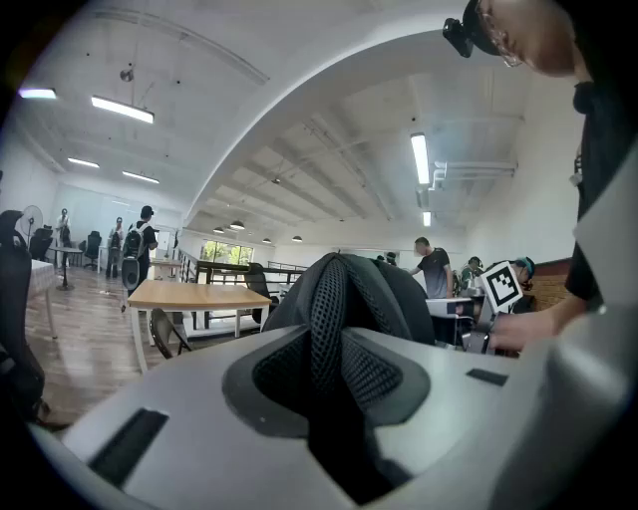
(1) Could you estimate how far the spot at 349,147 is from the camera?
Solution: Around 2.49 m
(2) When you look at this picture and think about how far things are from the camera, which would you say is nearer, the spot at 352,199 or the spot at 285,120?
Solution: The spot at 285,120
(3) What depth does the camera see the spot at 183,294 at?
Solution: Around 1.01 m
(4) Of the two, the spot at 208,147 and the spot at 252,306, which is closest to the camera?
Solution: The spot at 252,306
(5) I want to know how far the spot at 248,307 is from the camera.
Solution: Around 1.25 m
